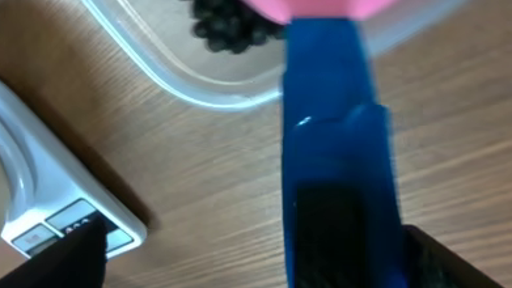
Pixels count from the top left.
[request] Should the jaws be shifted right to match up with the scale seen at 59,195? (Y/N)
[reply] N
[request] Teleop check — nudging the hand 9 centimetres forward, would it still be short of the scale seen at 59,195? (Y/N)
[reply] Y
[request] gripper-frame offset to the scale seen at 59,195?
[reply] left: 14.9 centimetres, down: 14.0 centimetres and forward: 19.0 centimetres
